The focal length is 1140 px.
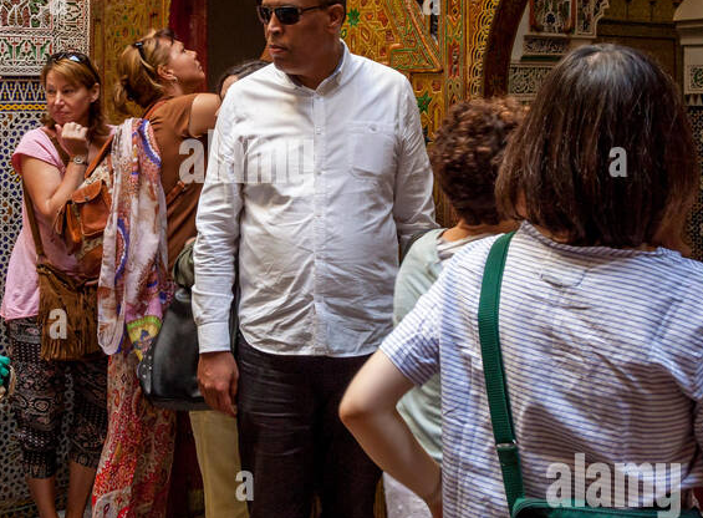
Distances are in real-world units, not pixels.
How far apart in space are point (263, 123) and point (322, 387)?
2.38 feet

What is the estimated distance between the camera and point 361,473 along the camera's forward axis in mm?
3027

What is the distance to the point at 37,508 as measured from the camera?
195 inches

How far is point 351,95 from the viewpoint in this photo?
3.06 meters

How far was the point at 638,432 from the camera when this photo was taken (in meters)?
1.55

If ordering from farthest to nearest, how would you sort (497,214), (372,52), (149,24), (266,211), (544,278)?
(149,24) > (372,52) > (266,211) > (497,214) > (544,278)

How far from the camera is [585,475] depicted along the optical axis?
157 centimetres

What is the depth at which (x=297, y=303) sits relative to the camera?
9.83 feet

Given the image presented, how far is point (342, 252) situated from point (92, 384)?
1.84 metres

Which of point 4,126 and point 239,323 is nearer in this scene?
point 239,323

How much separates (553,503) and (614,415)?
5.6 inches

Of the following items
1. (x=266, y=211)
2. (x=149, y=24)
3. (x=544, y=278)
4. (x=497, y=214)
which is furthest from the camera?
(x=149, y=24)

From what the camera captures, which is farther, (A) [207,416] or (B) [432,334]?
(A) [207,416]

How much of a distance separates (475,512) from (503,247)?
1.26 ft

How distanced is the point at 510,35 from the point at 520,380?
203cm

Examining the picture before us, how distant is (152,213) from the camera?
3.69m

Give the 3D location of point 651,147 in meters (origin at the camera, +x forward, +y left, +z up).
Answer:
(1.58, -0.40, 0.15)

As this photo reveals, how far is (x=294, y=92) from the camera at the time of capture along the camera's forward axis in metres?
3.05

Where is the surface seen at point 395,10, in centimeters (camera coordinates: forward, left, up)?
(366, -14, 79)

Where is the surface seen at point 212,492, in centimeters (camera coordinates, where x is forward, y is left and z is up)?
(353, 43, -72)

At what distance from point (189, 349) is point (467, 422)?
1.79m

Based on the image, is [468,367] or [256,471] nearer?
[468,367]

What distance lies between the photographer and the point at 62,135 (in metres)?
4.27
